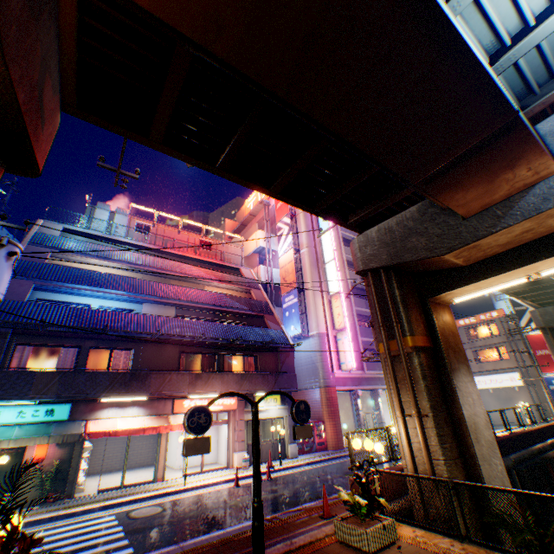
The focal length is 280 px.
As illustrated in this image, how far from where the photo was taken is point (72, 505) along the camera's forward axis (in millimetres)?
11742

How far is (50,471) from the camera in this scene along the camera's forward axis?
12852 mm

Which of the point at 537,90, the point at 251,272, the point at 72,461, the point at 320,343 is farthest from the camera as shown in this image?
the point at 251,272

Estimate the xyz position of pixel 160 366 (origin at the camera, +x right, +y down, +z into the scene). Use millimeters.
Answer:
(-7034, 5413, 16734)

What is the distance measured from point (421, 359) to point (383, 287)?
2658 millimetres

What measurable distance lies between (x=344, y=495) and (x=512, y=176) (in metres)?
8.66

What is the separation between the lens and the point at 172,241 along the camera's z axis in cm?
2684

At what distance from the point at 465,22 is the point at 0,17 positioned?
6.99 metres

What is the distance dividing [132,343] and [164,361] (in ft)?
7.09

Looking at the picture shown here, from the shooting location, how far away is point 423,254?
8.70 meters

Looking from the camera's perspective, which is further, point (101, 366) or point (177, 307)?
point (177, 307)

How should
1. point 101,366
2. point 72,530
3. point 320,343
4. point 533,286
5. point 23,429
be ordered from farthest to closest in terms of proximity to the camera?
point 320,343 > point 533,286 > point 101,366 > point 23,429 > point 72,530

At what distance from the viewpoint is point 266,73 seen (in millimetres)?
4195

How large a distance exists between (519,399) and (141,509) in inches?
1547

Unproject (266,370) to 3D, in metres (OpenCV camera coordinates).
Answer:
(-0.81, 7.01, 20.67)

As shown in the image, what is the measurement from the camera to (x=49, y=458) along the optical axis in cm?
1299

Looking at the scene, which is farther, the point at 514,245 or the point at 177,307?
the point at 177,307

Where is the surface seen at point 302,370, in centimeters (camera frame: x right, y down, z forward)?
(234, 860, 2538)

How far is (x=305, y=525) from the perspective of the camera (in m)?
8.28

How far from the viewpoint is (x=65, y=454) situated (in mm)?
13328

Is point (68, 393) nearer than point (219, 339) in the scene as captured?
Yes

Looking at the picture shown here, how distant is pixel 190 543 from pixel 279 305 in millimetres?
23472

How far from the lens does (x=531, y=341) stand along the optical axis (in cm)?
3231
